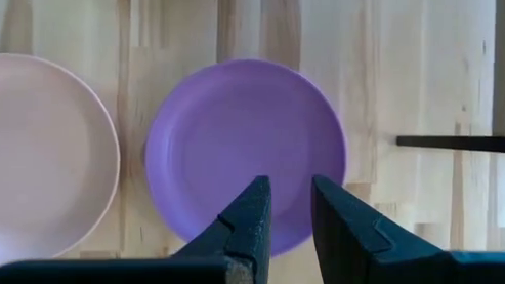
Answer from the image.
(1) Does the TCP fall short of the purple plate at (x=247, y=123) after 0.38 m along its heading?
Solution: no
(2) hmm, the purple plate... left of my hand or right?
Solution: left
